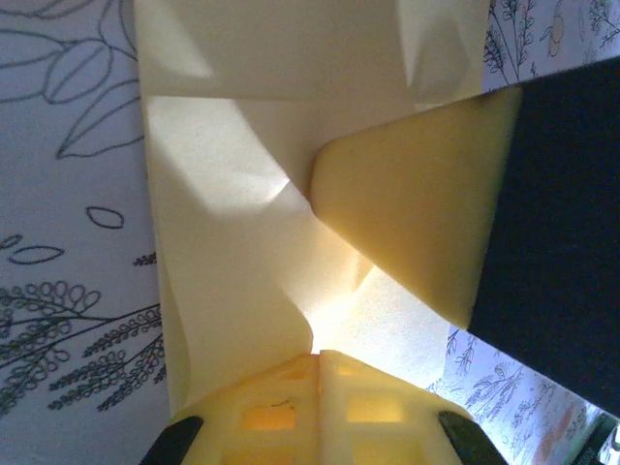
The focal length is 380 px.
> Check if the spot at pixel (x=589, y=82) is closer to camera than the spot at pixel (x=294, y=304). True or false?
true
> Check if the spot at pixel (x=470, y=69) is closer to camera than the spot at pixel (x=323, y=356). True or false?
false
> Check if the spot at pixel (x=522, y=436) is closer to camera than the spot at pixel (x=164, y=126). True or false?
false
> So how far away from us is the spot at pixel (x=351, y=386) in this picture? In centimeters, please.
The camera is 7.3 cm from the spot at pixel (x=351, y=386).
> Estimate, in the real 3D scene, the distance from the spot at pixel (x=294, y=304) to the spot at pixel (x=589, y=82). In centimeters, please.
~6.5 cm
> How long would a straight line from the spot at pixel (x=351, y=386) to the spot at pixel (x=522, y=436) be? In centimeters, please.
I'd say 21.4 cm.
